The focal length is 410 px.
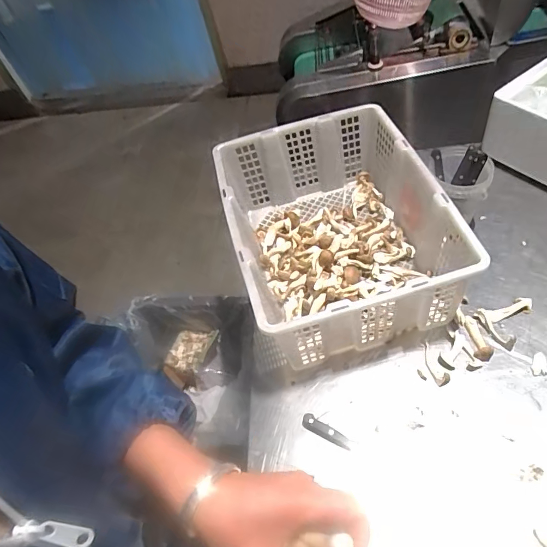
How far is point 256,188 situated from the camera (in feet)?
3.212

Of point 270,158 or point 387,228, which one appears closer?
point 387,228

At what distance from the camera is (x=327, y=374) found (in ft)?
2.227

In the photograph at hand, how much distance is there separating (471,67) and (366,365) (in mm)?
1144

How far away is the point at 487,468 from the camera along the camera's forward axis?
1.733 feet

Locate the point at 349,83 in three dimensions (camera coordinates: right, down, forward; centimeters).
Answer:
(27.0, -61.9, 142.9)

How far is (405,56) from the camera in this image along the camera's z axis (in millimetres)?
1487

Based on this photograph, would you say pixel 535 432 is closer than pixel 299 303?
Yes

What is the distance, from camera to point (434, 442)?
1.867 ft

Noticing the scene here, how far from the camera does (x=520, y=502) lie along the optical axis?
49.1 centimetres

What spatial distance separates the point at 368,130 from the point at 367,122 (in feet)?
0.053

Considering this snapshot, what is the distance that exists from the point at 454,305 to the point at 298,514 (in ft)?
1.720

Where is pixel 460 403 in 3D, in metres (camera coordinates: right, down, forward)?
(0.299, 0.208, 0.596)

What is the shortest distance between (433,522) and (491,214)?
0.648m

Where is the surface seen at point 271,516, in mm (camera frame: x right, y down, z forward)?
(0, 166, 263)

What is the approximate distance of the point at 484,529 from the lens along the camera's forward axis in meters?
0.479

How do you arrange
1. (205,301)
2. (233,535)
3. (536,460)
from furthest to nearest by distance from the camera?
(205,301)
(536,460)
(233,535)

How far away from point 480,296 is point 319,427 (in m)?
0.388

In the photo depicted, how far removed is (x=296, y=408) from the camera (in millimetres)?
654

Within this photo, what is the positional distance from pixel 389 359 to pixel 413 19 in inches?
50.83

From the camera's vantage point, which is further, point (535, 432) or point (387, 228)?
point (387, 228)

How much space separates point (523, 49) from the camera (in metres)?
1.426

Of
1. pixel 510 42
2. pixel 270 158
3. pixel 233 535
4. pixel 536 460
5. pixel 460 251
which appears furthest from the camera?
pixel 510 42
